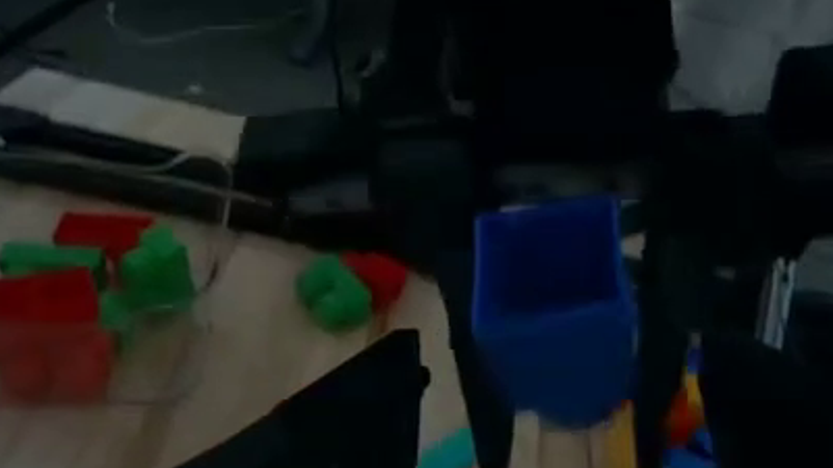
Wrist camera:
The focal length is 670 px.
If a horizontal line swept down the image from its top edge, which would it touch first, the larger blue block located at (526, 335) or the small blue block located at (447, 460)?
The larger blue block.

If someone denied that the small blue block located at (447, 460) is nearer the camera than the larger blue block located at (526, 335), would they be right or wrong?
Right.

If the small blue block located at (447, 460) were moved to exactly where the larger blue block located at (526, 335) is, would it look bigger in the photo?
Yes.

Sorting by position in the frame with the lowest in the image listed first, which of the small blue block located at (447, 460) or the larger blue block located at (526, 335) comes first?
The small blue block.

